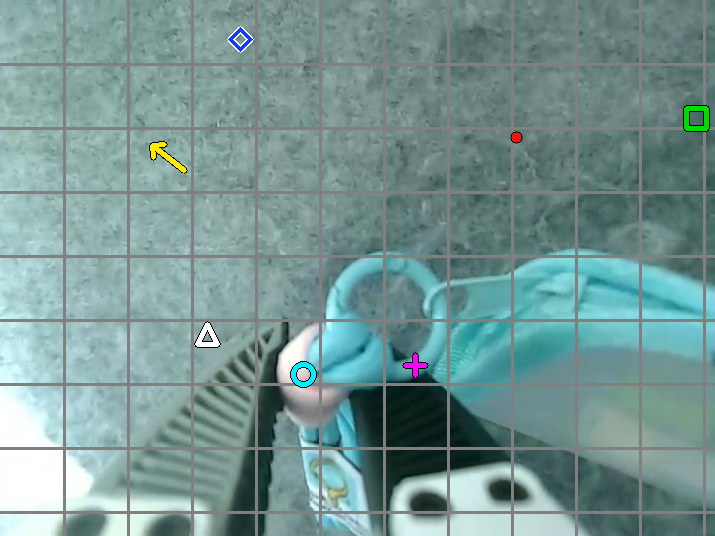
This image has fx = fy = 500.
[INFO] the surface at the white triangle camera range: 186mm
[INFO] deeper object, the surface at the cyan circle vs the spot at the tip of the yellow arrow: The spot at the tip of the yellow arrow
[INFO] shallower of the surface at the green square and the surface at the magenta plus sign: The surface at the magenta plus sign
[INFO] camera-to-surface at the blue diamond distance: 205mm
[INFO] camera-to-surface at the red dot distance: 193mm
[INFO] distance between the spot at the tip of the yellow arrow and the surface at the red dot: 141mm
